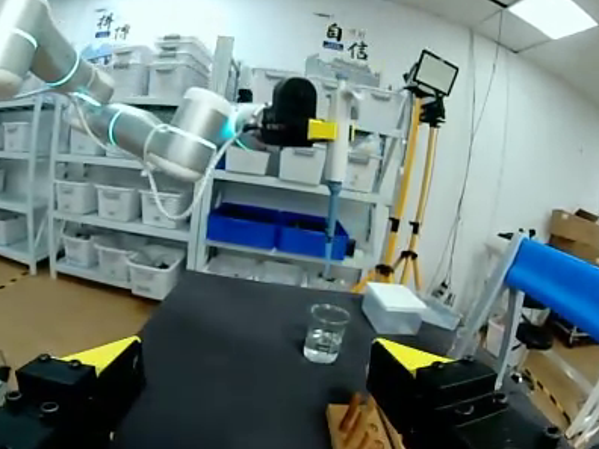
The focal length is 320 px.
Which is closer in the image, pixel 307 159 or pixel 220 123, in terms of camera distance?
pixel 220 123

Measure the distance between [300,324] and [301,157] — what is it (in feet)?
4.25

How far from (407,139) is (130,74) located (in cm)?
177.5

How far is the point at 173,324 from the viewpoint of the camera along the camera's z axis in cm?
51.1

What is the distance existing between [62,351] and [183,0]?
8.902 feet

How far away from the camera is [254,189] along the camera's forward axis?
2.42 m

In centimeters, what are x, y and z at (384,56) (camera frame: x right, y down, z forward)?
(72.5, -134.5, 226.9)

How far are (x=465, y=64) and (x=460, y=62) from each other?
0.05 metres

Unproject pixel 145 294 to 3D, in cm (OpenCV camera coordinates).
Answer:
(-96.9, 44.5, 183.1)

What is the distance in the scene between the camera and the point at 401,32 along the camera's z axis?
223.9cm

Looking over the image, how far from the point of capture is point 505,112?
242.6 centimetres

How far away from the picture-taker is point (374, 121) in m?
1.85

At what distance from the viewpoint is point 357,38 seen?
87.81 inches

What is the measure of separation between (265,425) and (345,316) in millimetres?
223

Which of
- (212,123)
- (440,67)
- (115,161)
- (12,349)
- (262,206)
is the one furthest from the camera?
(262,206)

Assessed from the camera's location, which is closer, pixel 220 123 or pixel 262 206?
pixel 220 123

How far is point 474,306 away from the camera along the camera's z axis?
8.375 ft

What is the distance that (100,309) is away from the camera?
1.71 metres

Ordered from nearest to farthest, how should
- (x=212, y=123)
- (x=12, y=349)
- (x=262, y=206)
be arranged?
(x=212, y=123), (x=12, y=349), (x=262, y=206)

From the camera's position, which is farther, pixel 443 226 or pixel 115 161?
pixel 443 226

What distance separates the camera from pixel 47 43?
34.2 centimetres

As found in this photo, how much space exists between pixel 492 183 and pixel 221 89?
2.40m

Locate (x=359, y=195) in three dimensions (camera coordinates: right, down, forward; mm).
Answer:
(357, -170, 1875)
